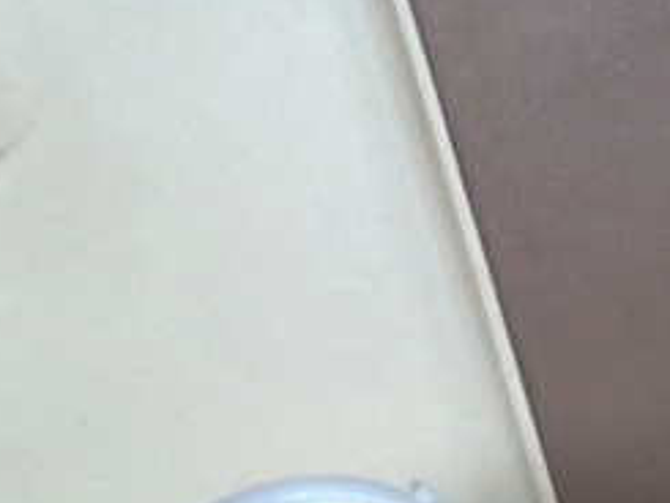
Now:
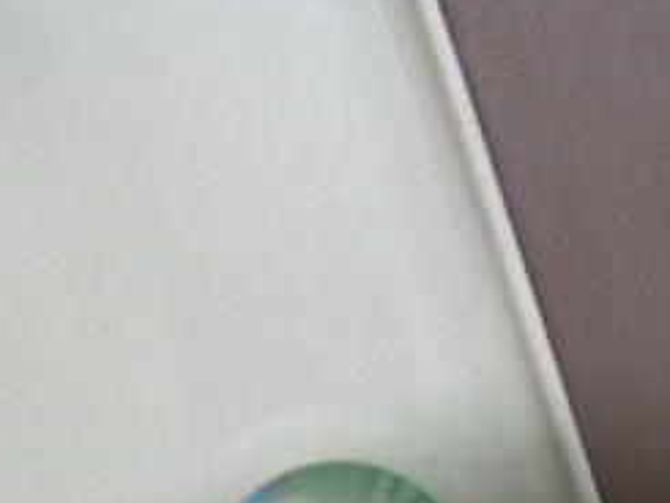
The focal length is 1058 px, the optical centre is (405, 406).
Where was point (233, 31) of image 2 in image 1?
[294, 185]
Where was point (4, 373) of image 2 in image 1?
[91, 450]
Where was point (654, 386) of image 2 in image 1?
[622, 478]
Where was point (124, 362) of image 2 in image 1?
[192, 445]
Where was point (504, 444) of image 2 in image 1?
out of view
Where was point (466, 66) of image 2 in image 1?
[478, 220]
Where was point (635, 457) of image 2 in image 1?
out of view
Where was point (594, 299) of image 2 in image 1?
[576, 407]
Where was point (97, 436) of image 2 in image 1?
out of view
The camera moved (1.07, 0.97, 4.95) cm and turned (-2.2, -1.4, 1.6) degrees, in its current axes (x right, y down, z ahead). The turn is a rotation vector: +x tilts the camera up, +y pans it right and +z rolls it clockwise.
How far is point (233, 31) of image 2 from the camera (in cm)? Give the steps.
In image 1: (294, 185)
Lens distortion: small
Corrected for the turn = (294, 185) rotated by (2.2, 1.4, -1.6) degrees = (312, 146)
Disparity in y = 146 - 31 = 115 px
Pixels from centre = 146 - 406 = -260 px
Depth = (focal length * move down - pixels from centre * move ahead) / disparity = (1058 * 0.97 - (-260) * 4.95) / 115 = (1026.26 - (-1287)) / 115 = 2313.26 / 115 = 20.1 cm
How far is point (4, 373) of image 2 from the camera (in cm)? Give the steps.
In image 1: (91, 450)
Lens distortion: small
Corrected for the turn = (91, 450) rotated by (2.2, 1.4, -1.6) degrees = (120, 418)
Disparity in x = 120 - 4 = 116 px
Pixels from centre = 120 - 405 = -285 px
Depth = (focal length * move right - pixels from centre * move ahead) / disparity = (1058 * 1.07 - (-285) * 4.95) / 116 = (1132.06 - (-1410.75)) / 116 = 2542.81 / 116 = 21.9 cm
